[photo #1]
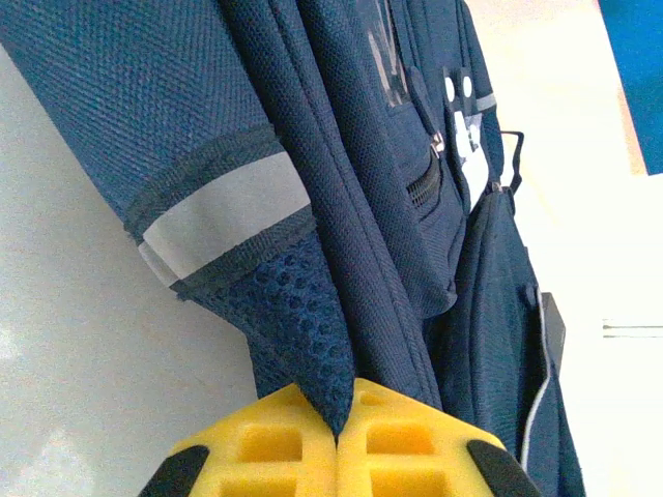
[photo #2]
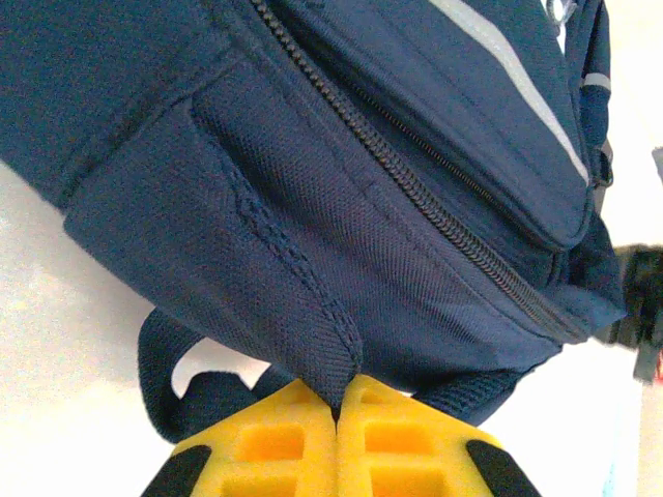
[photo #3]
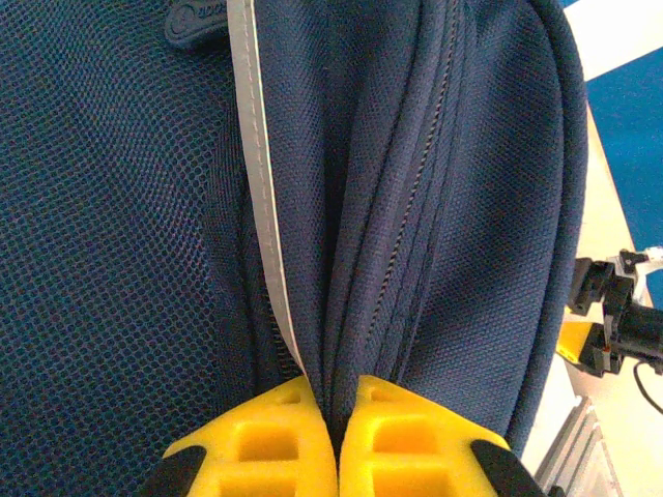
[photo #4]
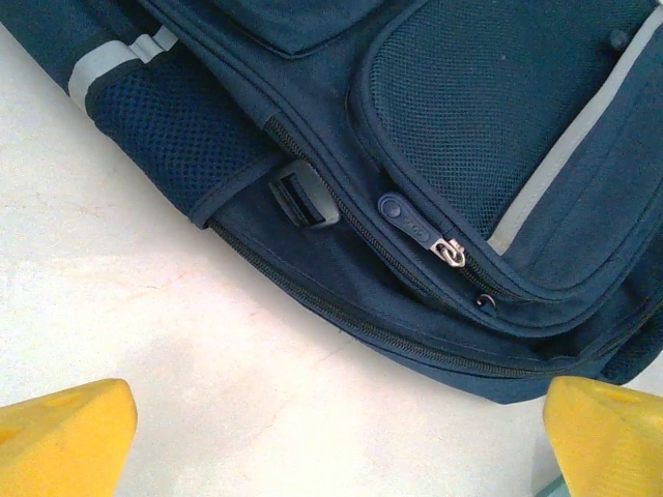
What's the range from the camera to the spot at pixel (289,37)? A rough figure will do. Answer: The camera is separated from the spot at pixel (289,37) by 163 millimeters.
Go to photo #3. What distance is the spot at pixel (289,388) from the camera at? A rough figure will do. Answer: In camera coordinates, the spot at pixel (289,388) has a depth of 84 millimeters.
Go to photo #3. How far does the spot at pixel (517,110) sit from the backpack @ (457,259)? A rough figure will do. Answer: The 3D distance between the backpack @ (457,259) and the spot at pixel (517,110) comes to 43 millimeters.
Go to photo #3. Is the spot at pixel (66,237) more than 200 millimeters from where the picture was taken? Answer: No
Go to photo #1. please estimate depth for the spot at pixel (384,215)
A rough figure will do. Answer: The distance from the camera to the spot at pixel (384,215) is 129 millimeters.
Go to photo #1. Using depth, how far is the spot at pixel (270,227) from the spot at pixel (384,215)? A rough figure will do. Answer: The actual distance between the spot at pixel (270,227) and the spot at pixel (384,215) is close to 68 millimeters.
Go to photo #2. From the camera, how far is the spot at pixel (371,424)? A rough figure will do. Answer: The spot at pixel (371,424) has a depth from the camera of 71 millimeters.
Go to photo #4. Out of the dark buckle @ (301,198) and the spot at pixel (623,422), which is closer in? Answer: Of the two, the dark buckle @ (301,198) and the spot at pixel (623,422), the one nearest the camera is the spot at pixel (623,422).
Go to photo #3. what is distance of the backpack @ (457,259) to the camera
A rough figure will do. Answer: Looking through the camera, the backpack @ (457,259) is about 108 millimeters away.
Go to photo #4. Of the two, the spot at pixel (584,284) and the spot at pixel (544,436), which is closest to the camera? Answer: When the spot at pixel (584,284) and the spot at pixel (544,436) are compared by distance to the camera, the closer is the spot at pixel (584,284).
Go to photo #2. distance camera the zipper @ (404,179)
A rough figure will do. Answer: The zipper @ (404,179) lies at roughly 90 millimeters from the camera.
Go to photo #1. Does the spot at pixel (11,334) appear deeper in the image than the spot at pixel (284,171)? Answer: Yes
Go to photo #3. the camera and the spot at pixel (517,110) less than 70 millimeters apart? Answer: No
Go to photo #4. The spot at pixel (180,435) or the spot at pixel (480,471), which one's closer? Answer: Of the spot at pixel (480,471) and the spot at pixel (180,435), the one in front from the camera's view is the spot at pixel (180,435).
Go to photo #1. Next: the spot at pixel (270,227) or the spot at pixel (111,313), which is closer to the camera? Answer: Of the spot at pixel (270,227) and the spot at pixel (111,313), the lower depth value goes to the spot at pixel (270,227).
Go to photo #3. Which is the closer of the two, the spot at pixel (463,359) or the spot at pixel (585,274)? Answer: Depth-wise, of the spot at pixel (463,359) and the spot at pixel (585,274), the nearer is the spot at pixel (463,359).
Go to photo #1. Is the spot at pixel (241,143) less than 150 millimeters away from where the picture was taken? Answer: Yes
